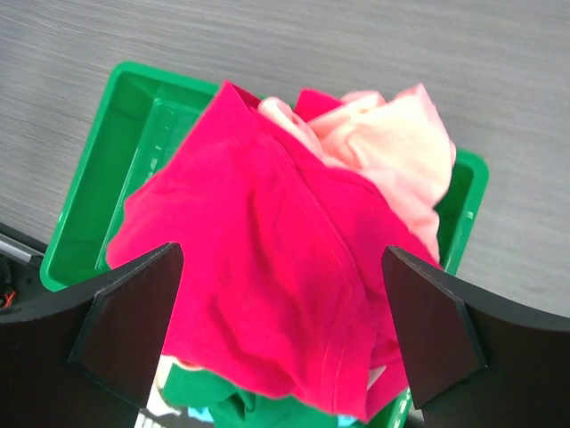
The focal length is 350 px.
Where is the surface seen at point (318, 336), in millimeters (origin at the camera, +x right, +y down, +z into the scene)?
(17, 67, 189)

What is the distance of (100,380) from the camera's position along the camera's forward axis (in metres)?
0.087

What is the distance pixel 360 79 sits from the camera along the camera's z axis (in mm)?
360

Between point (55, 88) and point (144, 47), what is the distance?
0.134 meters

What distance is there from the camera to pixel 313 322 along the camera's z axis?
0.191 meters

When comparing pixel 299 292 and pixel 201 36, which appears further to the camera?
pixel 201 36

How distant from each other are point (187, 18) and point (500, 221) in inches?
16.05

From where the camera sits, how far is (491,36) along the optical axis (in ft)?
1.102

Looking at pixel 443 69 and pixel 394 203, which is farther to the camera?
pixel 443 69

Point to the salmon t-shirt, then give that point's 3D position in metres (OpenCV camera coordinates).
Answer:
(392, 143), at (0.080, -0.053, 0.261)

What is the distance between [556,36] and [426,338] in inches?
14.36

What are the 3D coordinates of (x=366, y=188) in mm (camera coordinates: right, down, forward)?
(50, -16, 219)

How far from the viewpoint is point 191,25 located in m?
0.411

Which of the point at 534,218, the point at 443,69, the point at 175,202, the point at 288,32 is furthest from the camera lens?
the point at 288,32

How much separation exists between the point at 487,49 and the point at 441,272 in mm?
321

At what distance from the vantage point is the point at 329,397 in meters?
0.191

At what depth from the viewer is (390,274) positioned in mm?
141

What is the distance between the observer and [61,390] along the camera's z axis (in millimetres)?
73
